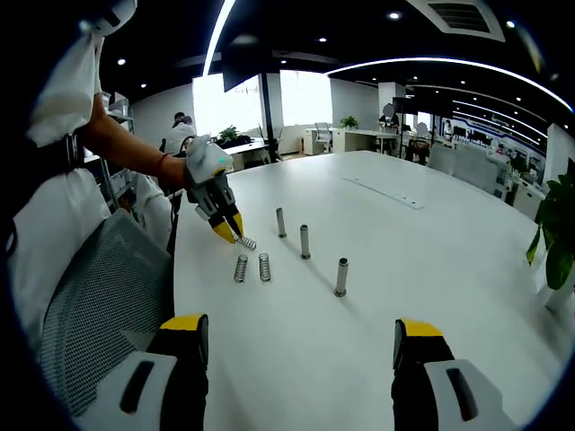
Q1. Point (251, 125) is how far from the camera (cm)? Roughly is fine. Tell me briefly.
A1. Somewhere near 405 cm.

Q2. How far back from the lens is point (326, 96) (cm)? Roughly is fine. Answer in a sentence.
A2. I'd say 449 cm.

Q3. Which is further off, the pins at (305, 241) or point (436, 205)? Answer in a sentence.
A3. Point (436, 205) is further away.

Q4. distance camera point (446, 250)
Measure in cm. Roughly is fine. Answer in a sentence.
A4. That's 29 cm.

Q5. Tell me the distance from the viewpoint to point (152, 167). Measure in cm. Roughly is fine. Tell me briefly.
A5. Close to 28 cm.

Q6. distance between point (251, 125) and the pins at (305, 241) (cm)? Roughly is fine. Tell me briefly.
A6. Just about 468 cm.

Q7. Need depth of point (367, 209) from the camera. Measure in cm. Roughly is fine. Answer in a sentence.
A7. I'd say 45 cm.

